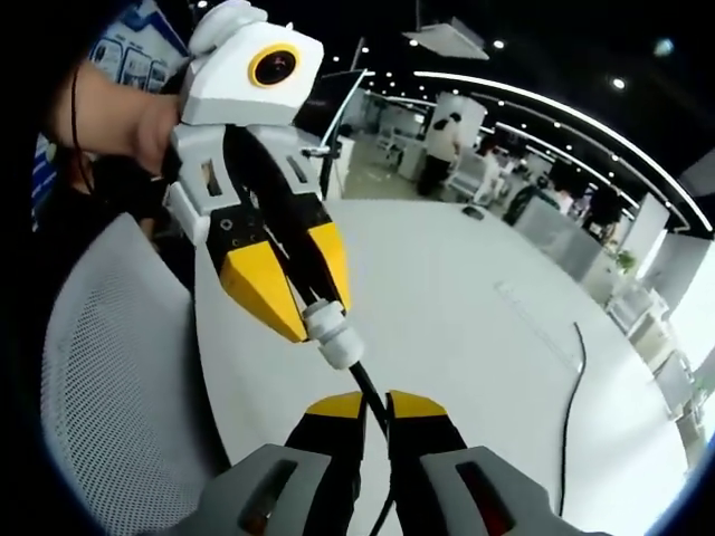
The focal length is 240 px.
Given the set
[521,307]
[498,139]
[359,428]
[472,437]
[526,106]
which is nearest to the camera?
[359,428]

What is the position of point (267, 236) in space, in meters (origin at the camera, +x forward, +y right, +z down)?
(0.100, -0.046, -0.019)

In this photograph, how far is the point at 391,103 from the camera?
436.7 cm

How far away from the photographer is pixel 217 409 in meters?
0.182

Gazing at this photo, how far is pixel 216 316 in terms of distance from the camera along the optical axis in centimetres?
26.8

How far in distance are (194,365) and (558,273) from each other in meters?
1.125

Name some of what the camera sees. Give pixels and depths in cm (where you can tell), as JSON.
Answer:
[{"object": "cable", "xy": [368, 393]}, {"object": "gland", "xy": [327, 329], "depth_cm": 10.2}]

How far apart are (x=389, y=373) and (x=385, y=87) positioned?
6.242 metres

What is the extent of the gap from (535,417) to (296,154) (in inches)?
17.24

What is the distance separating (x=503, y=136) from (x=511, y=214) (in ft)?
4.921

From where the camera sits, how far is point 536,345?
14.80 inches

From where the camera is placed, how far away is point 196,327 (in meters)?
0.262

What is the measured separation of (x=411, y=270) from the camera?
1.523 ft

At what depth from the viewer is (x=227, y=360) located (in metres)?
0.230

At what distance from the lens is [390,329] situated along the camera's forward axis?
0.333 meters

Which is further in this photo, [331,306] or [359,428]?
[331,306]

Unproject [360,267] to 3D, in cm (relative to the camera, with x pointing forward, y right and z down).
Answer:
(43.1, -1.4, -1.9)

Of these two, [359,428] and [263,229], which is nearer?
[359,428]
